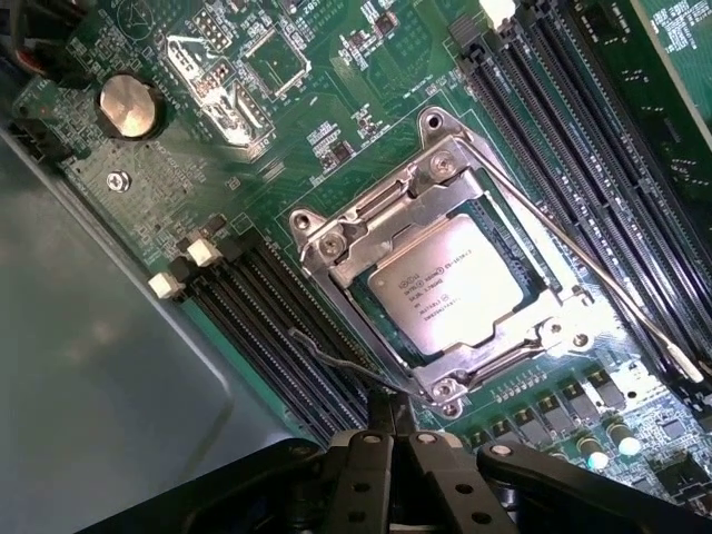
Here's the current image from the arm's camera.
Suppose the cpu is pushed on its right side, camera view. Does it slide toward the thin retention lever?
No.

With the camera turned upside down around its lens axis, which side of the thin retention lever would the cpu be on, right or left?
Right.

